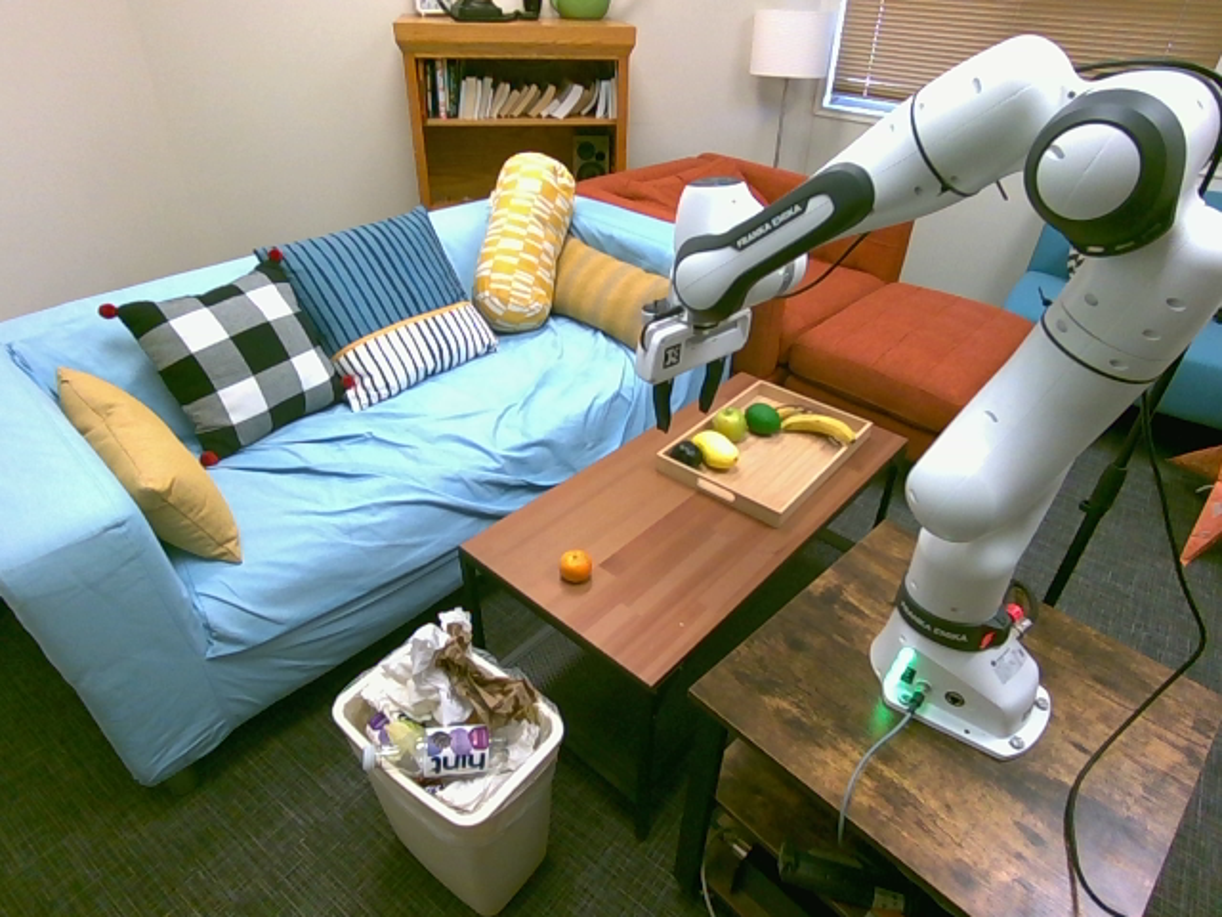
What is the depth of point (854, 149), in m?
0.740
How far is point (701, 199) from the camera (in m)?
0.927
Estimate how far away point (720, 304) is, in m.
0.860
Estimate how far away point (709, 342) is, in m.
1.069
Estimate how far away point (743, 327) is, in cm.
110.4
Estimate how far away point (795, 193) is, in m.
0.766
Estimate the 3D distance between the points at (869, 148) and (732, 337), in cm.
39.6
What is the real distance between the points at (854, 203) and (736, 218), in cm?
21.4
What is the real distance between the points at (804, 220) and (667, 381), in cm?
33.9
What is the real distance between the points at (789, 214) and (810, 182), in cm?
3.6
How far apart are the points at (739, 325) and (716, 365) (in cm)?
6.7
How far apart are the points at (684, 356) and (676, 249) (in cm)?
14.6
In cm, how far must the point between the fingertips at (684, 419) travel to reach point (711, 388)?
6.1
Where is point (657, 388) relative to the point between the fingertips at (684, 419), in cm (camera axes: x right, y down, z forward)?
-4.5, -4.0, -6.9
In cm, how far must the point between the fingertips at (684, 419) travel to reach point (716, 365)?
9.4
